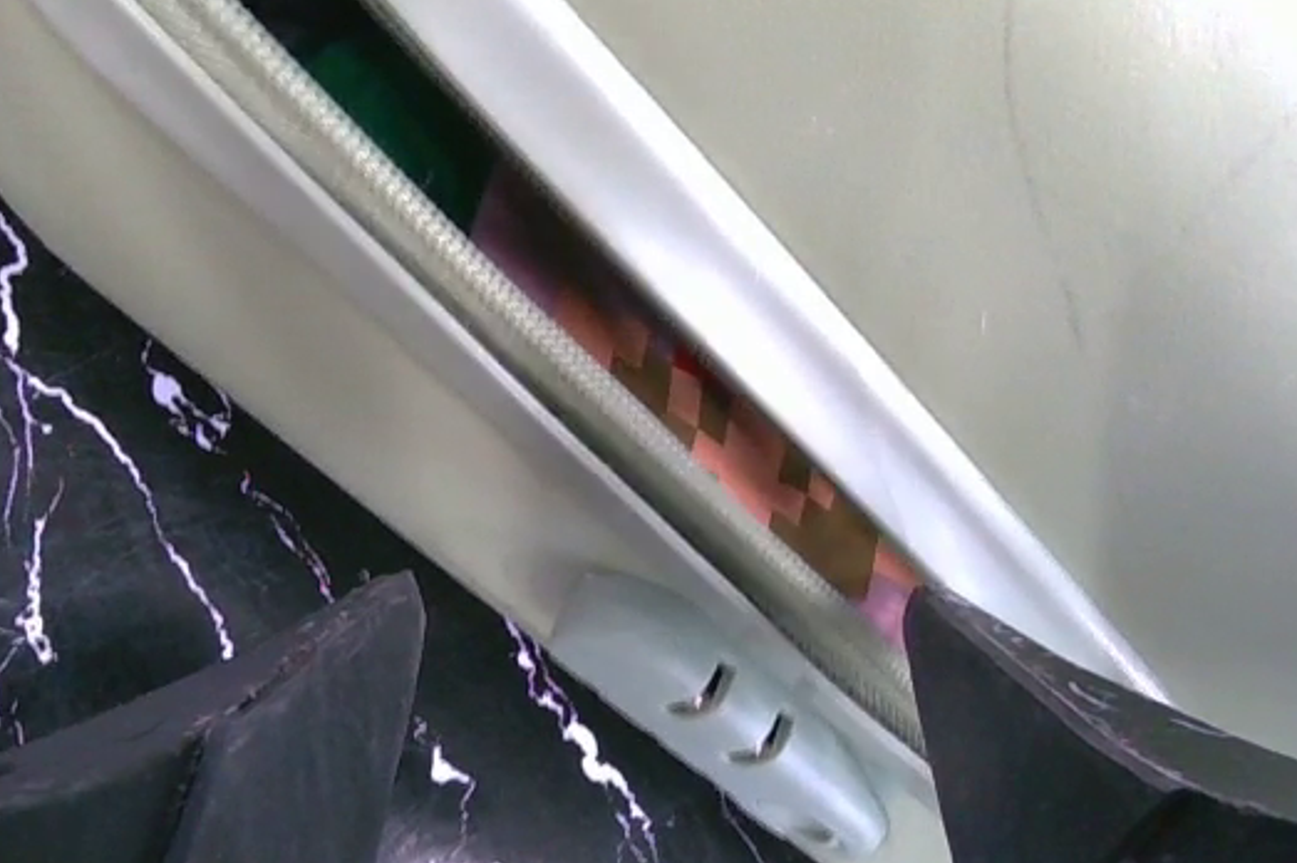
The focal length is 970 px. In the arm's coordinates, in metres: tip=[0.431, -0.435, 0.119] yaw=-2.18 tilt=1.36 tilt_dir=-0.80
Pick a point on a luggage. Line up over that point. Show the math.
Luggage: at (752, 261)
Where the gripper would land: (572, 638)
Offset right in the image ≈ -0.018 m, after correcting for the viewing angle (in raw pixels, the point is right of the landing spot)
Offset up in the image ≈ 0.036 m
Image right, in the arm's axes = (cos(yaw), sin(yaw)) = (cos(-2.18), sin(-2.18)) = (-0.572, -0.820)
Image up, in the arm's axes = (-sin(yaw), cos(yaw)) = (0.820, -0.572)
Move = offset right · image right + offset up · image up = -0.018 · (-0.572, -0.820) + 0.036 · (0.820, -0.572) = (0.040, -0.006) m
Target = tip + move = (0.431, -0.435) + (0.040, -0.006) = (0.471, -0.441) m
Distance to move = √(0.040² + (-0.006)²) = 0.040 m
Lined up already (within 0.02 m)? 0.040 ≥ 0.02, so no
